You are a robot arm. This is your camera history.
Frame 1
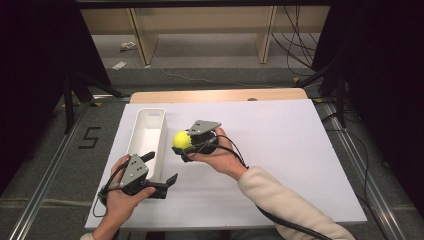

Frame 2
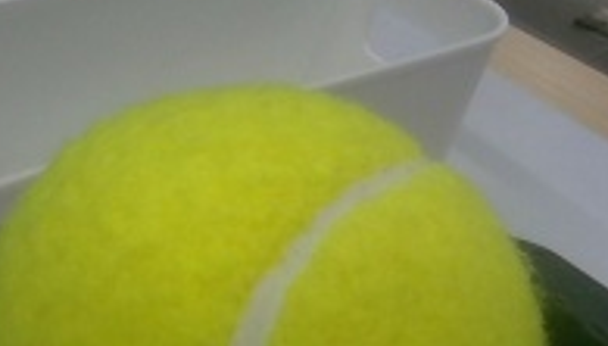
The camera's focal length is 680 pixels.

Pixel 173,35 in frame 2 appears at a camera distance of 26.6cm.
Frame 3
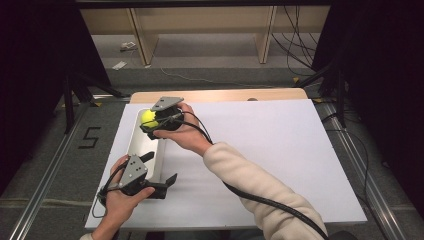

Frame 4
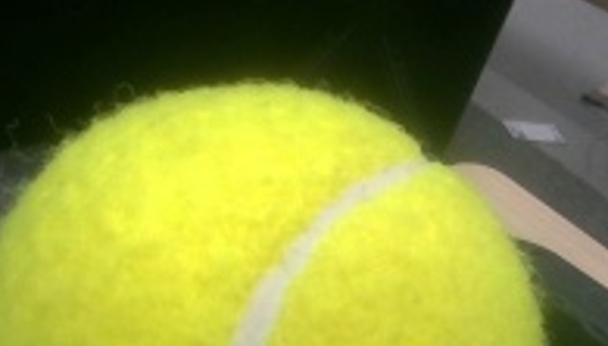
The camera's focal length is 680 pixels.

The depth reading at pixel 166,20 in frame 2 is 26.2cm.
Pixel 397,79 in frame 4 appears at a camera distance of 143.9cm.
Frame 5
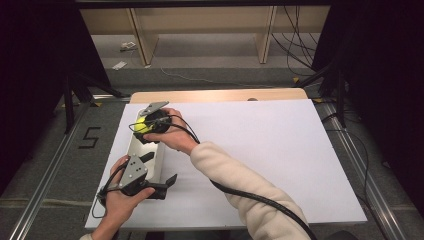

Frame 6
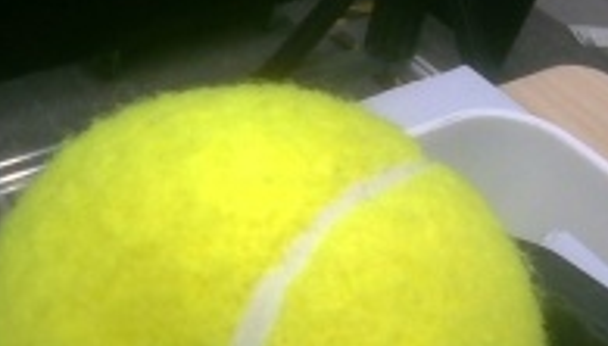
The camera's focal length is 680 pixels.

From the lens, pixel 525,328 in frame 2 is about 7.7cm away.
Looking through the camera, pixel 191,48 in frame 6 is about 149.7cm away.
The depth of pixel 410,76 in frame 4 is 142.5cm.
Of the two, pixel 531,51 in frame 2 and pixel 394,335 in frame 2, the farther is pixel 531,51 in frame 2.
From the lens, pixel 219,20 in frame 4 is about 131.9cm away.
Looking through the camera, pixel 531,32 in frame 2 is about 198.4cm away.
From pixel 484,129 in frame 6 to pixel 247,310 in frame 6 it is 13.9cm.
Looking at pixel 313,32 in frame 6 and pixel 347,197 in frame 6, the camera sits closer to pixel 347,197 in frame 6.
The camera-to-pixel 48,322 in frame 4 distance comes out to 6.2cm.
